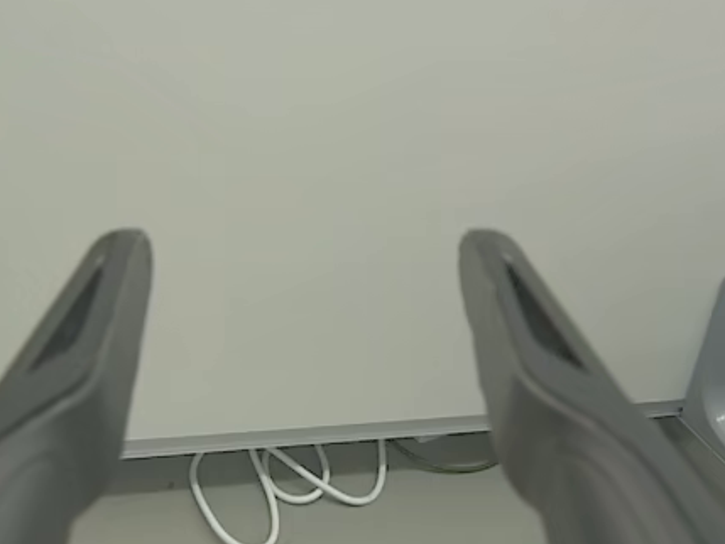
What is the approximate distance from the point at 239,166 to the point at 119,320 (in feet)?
1.896

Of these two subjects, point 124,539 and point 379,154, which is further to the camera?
point 124,539

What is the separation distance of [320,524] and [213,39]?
1.539ft

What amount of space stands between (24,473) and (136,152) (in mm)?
588

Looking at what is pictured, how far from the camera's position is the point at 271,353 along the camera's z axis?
0.753 metres

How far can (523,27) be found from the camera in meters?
0.659

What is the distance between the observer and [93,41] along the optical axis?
583 mm

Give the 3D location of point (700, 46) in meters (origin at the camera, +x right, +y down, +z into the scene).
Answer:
(0.291, -0.194, 0.708)

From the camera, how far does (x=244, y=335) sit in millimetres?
735

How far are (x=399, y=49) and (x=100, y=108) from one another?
0.770ft

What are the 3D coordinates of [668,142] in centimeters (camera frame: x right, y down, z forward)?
(27.5, -11.7, 74.9)

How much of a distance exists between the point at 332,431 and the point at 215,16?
1.355ft

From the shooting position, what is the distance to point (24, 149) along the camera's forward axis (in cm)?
60.9

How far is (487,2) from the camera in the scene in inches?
25.27

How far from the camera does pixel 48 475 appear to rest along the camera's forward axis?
7.6 centimetres

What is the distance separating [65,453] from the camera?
7.9 centimetres

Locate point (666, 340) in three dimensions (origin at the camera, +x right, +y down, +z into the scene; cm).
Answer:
(31.0, 6.9, 86.7)

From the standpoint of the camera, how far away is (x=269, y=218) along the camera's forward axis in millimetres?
686

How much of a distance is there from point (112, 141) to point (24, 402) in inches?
22.78
